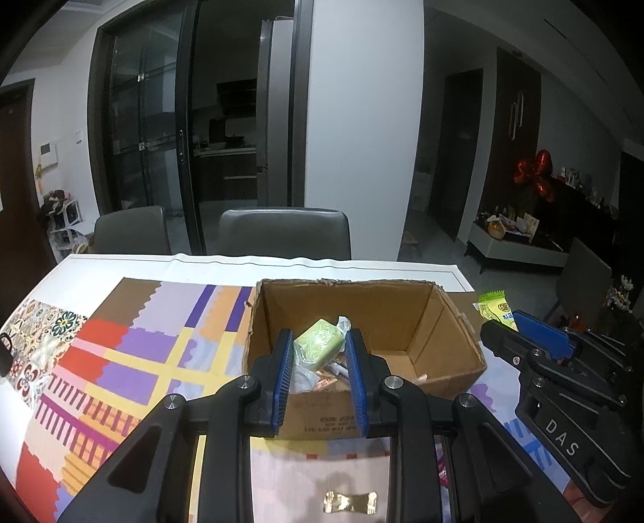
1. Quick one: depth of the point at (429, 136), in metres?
Estimated at 2.84 m.
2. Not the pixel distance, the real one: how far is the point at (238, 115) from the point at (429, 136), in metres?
roughly 2.68 m
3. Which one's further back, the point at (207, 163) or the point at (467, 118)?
The point at (207, 163) is the farther one.
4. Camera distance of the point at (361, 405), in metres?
About 0.07 m.
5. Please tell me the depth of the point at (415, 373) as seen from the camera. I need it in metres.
I'd say 0.35 m.
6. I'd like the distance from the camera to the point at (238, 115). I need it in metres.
About 2.78 m.
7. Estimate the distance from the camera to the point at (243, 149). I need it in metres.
Depth: 2.85 m.
